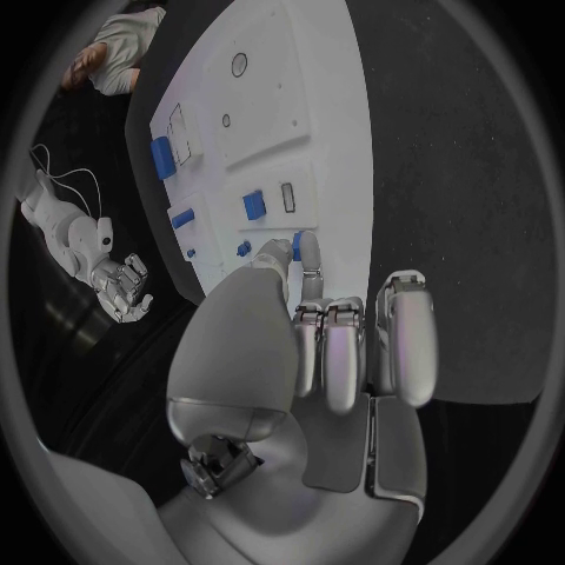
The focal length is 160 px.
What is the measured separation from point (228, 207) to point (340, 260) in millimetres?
144

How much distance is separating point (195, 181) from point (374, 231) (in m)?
0.249

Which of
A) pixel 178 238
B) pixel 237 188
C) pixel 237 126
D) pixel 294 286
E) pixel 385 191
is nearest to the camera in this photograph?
pixel 385 191

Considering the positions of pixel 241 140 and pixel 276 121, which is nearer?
pixel 276 121

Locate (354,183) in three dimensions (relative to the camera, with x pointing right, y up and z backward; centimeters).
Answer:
(6.0, 6.9, -11.6)

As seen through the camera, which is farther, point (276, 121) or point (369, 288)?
point (369, 288)

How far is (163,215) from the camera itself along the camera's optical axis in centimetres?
33.9

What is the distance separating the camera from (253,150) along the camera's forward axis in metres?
0.136

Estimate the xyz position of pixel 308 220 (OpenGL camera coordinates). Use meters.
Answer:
(0.024, 0.049, -0.146)

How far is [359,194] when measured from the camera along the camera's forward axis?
119mm

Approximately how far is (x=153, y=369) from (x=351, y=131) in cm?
97.0

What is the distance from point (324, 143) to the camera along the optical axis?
0.112 meters

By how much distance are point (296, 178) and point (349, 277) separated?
96mm

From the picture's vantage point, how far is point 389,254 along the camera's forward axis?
13.0 cm

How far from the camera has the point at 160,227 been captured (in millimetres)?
378

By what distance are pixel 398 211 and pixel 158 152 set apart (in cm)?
34.0

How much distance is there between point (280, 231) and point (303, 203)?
0.042m

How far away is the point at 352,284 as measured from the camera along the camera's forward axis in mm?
160

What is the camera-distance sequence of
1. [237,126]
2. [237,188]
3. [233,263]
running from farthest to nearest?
[233,263], [237,188], [237,126]

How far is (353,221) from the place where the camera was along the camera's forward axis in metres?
0.132

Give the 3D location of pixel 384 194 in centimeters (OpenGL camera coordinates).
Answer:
(8.5, 6.1, -11.0)

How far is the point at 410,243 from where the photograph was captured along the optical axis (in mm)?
114

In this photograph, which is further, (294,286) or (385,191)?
(294,286)
